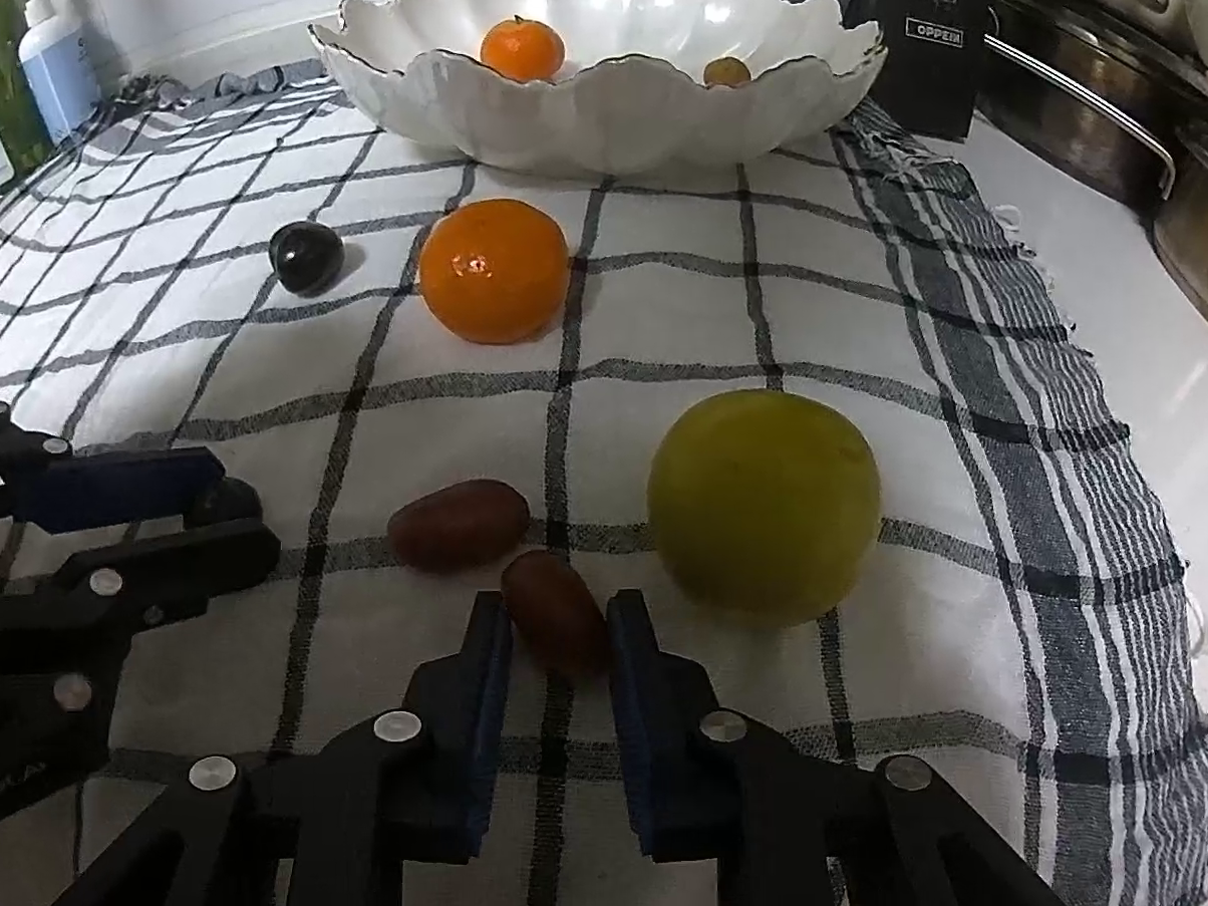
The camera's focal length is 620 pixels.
Prompt: Would the checked cloth located at (1008,636) appear on the right or left if this photo were shown unmirrored?
[A] left
[B] right
Response: B

Prompt: Would the reddish oval fruit located at (457,528) have to shift right in the image to move horizontally toward the yellow-green fruit located at (763,482)?
[A] yes
[B] no
Response: A

Prompt: If the picture were reflected across its vertical centre line, is the reddish oval fruit located at (457,528) then to the left or right of the yellow-green fruit located at (763,482)?
[A] right
[B] left
Response: A

